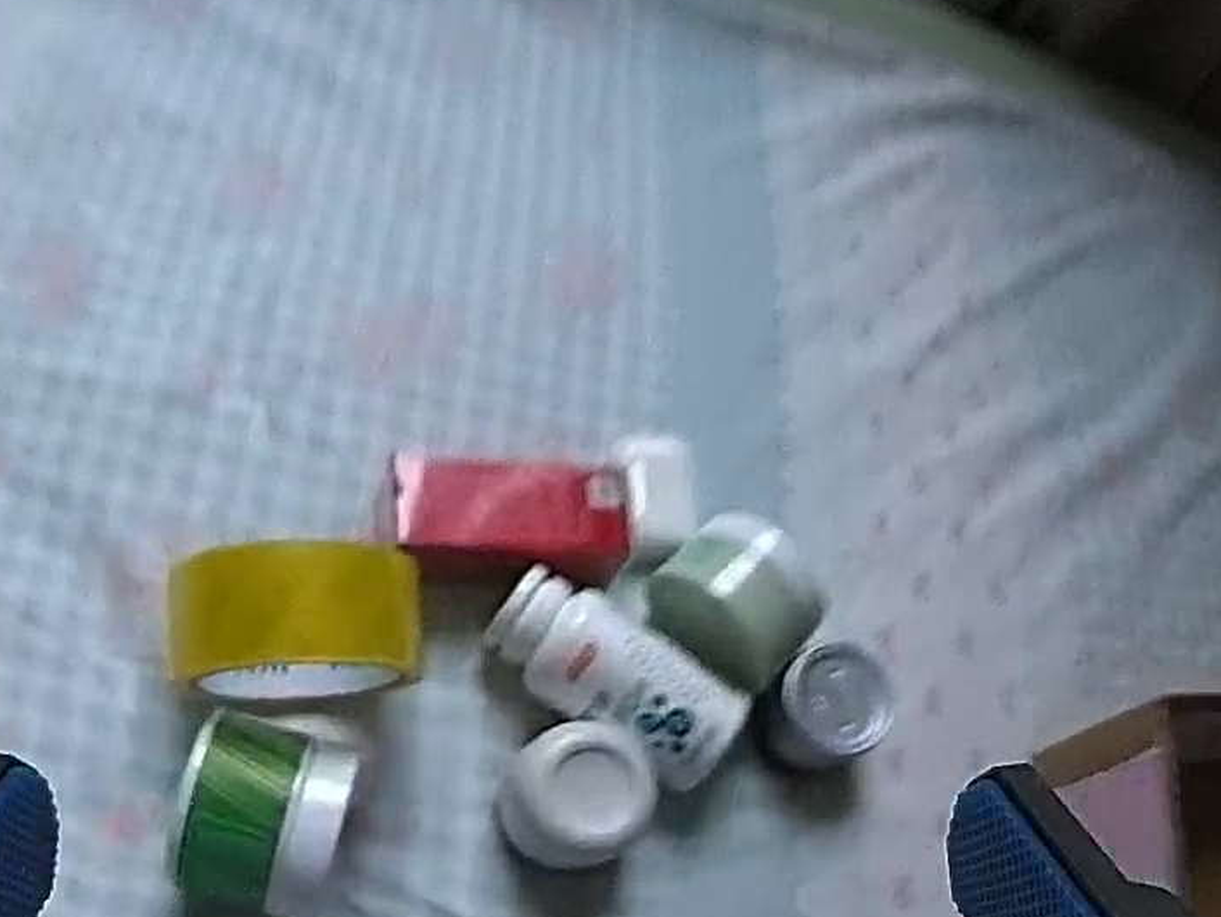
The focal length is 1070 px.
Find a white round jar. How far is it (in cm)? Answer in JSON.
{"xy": [575, 791], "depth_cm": 41.0}
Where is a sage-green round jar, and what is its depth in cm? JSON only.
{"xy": [734, 594], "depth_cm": 44.5}
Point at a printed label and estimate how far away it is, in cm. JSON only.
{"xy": [620, 680], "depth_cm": 43.2}
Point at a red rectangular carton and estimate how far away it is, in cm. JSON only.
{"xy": [507, 513], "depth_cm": 45.3}
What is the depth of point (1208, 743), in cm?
48.7
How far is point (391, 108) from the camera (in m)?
0.592
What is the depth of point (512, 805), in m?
0.408
